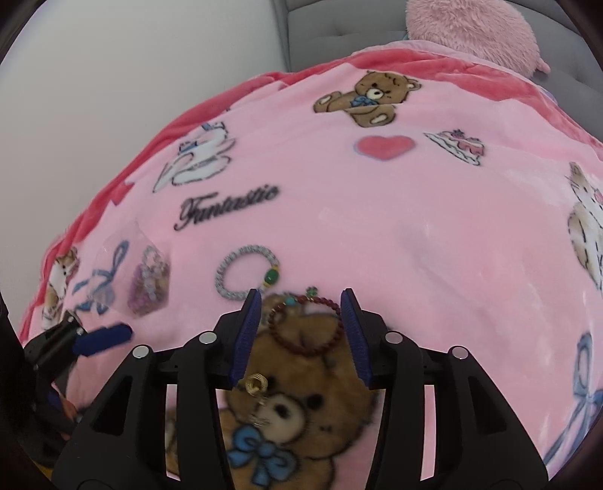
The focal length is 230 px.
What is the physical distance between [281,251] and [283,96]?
426mm

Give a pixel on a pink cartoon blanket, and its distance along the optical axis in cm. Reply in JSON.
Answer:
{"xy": [377, 210], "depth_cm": 22.0}

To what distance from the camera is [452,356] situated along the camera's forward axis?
61mm

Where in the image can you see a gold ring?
(256, 383)

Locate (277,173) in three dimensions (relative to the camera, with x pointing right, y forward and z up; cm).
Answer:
(-2.9, 30.1, 8.6)

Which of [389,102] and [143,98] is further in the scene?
[143,98]

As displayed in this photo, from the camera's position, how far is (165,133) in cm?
54.3

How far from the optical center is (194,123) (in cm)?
56.3

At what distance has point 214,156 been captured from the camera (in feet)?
1.201

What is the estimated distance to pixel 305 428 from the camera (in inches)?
4.76

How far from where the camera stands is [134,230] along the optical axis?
329mm

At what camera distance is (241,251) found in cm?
24.0

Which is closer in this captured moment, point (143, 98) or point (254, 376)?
point (254, 376)

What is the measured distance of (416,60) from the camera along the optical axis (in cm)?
36.0

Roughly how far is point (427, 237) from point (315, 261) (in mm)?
105

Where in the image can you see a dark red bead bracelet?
[306, 324]

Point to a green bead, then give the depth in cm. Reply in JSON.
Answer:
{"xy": [271, 276], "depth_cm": 21.2}

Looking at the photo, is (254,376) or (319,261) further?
(319,261)

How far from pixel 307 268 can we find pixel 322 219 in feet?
0.183

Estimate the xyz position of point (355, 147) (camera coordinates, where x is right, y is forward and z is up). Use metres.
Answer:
(0.076, 0.293, 0.124)

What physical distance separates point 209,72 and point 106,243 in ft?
2.411
